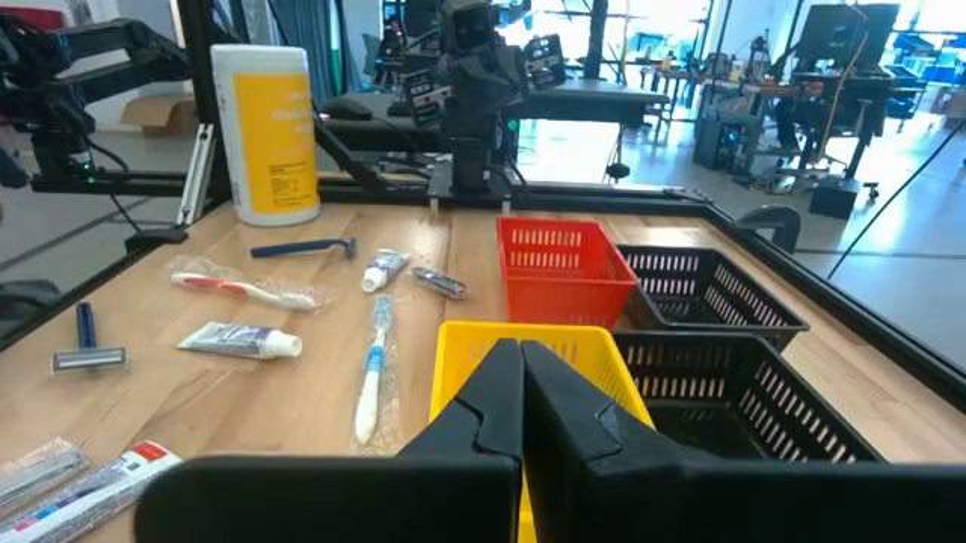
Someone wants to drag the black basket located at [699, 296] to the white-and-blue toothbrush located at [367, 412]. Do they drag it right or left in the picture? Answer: left
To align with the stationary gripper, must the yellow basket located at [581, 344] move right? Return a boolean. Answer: false
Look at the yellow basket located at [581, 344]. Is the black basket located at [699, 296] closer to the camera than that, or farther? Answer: farther
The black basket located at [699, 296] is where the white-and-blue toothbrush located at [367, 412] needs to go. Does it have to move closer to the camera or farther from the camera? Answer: farther
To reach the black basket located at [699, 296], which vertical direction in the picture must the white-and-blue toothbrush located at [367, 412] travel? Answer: up
